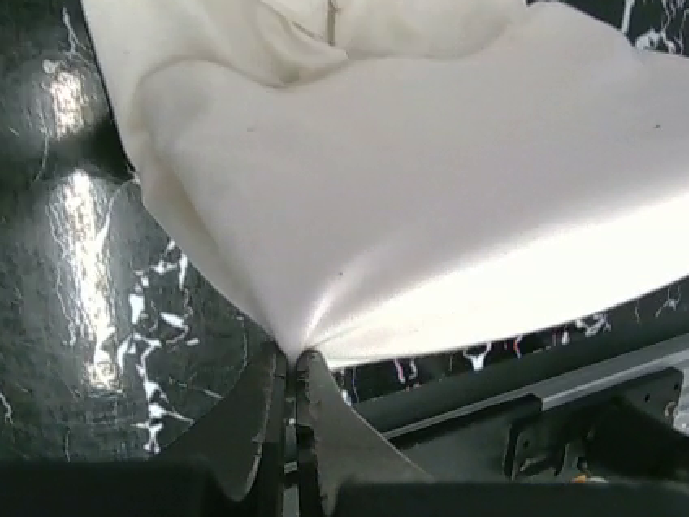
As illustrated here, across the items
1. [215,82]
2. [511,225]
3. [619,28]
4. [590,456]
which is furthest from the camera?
[590,456]

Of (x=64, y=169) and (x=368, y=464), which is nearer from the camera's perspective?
(x=368, y=464)

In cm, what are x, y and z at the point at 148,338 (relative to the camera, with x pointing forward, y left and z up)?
(29.9, 9.5, -3.9)

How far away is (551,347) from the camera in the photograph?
46.9 cm

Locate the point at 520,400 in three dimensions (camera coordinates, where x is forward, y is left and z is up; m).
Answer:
(0.468, -0.128, -0.104)

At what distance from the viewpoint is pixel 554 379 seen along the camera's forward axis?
0.483m

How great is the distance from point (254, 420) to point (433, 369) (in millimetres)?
327

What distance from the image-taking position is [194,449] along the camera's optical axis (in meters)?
0.083

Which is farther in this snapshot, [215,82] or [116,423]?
[116,423]

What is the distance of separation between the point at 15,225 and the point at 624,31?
1.235 ft

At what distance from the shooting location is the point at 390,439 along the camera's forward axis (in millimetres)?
89

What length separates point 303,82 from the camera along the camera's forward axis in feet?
0.879

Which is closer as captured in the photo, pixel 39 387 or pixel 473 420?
pixel 39 387

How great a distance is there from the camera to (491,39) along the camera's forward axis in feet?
1.066

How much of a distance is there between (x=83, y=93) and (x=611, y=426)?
43.9cm

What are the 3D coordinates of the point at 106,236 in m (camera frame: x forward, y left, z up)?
(0.276, 0.106, 0.010)

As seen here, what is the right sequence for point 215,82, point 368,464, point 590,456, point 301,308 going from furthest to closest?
point 590,456, point 215,82, point 301,308, point 368,464

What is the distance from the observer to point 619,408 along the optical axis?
1.647 feet

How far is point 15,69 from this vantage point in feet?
0.787

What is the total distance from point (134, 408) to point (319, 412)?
236 millimetres

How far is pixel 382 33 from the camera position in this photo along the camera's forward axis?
309 millimetres

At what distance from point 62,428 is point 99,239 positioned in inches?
3.66
